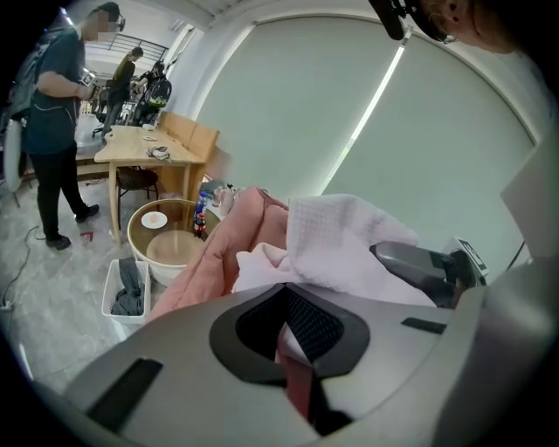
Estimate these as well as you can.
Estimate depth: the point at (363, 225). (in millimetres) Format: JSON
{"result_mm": 126}

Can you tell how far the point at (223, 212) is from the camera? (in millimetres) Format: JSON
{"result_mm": 1085}

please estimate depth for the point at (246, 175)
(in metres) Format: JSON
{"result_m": 1.096}

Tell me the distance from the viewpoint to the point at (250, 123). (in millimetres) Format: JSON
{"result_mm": 972}

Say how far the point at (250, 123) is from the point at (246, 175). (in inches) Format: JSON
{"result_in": 18.6}

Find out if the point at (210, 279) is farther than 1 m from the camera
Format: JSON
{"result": false}

